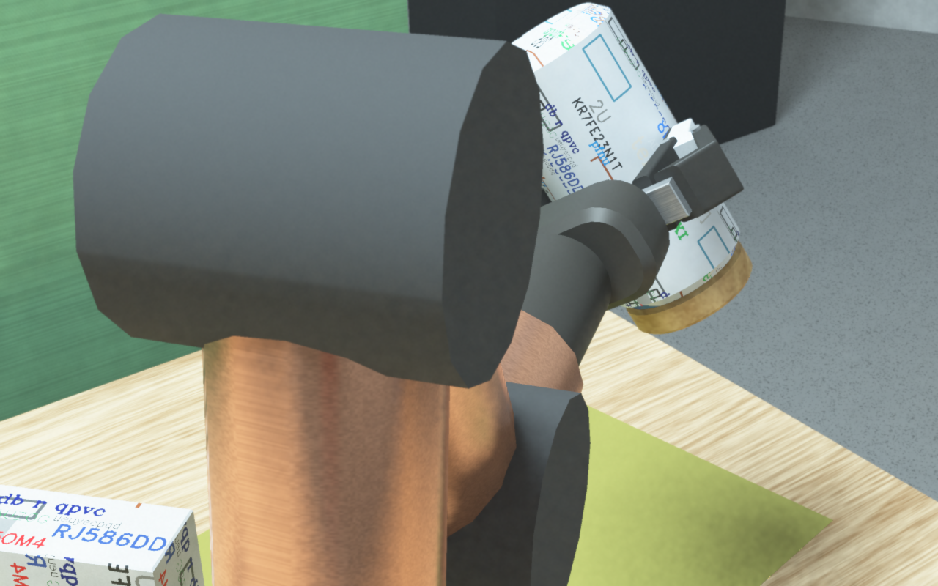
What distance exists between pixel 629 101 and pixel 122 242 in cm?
36.0

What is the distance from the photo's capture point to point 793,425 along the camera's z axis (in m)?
0.900

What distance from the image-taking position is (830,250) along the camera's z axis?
2.600 metres

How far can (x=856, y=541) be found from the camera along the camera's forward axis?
0.797 m

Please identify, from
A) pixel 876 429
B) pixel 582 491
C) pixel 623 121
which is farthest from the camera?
pixel 876 429

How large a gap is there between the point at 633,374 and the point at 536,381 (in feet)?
1.596

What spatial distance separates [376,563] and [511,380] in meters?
0.157

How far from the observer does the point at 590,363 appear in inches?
38.29

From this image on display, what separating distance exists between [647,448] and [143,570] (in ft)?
1.444

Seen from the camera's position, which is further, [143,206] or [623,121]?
[623,121]

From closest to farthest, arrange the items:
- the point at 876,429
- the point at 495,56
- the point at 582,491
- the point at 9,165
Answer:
1. the point at 495,56
2. the point at 582,491
3. the point at 9,165
4. the point at 876,429

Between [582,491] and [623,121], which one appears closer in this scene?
[582,491]

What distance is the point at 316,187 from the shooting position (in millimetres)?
281

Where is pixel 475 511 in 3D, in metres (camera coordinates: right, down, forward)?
(0.002, 0.066, 0.420)

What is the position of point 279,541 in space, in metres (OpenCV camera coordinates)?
(-0.043, 0.057, 0.320)

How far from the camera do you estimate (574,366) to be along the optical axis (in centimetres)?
50.5

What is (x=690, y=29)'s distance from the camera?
2.855 metres

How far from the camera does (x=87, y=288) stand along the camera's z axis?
108.0cm

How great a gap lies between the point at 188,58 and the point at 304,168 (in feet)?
0.134

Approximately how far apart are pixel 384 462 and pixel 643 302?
35.0 cm

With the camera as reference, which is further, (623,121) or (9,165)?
(9,165)

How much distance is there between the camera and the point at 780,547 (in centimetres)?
79.3

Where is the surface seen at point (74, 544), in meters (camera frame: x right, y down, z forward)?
(-0.147, 0.094, 0.519)
